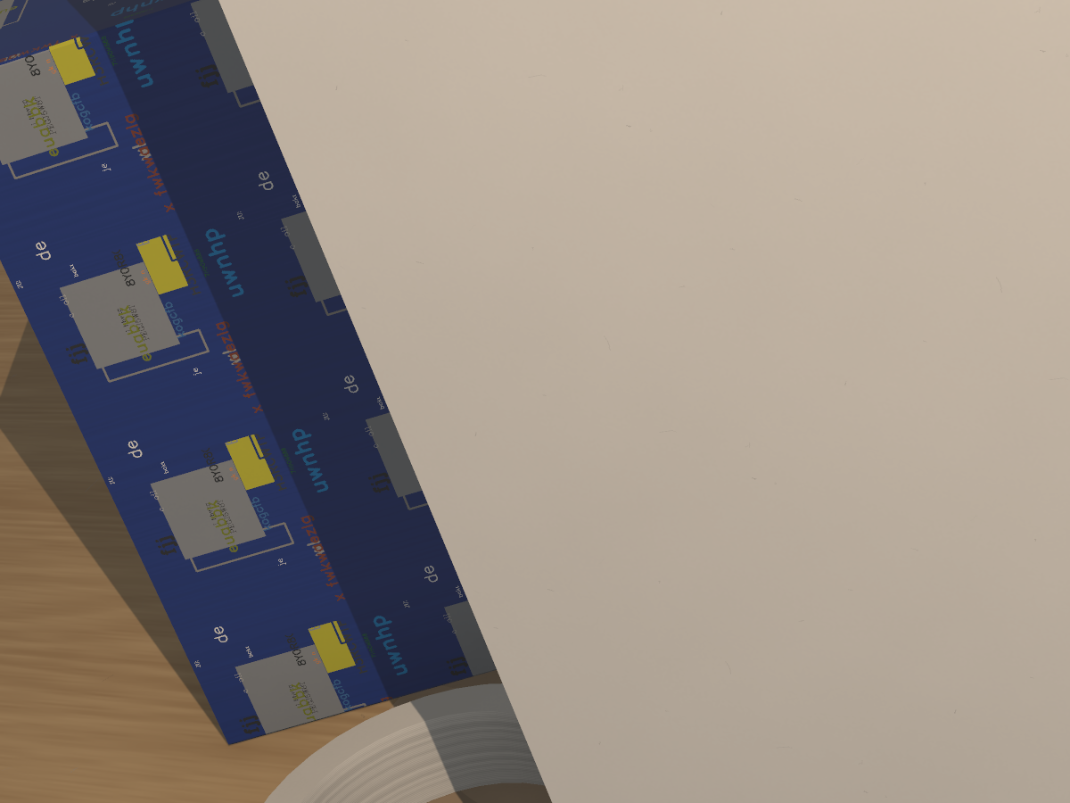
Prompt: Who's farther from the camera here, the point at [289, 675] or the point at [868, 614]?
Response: the point at [289, 675]

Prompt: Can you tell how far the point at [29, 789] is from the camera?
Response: 0.888 m

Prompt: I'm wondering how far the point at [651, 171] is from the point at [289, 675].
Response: 0.345 m

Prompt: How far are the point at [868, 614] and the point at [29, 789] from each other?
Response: 0.375 m

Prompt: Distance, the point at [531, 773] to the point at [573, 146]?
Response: 0.289 m

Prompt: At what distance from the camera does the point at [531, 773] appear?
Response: 0.800 m

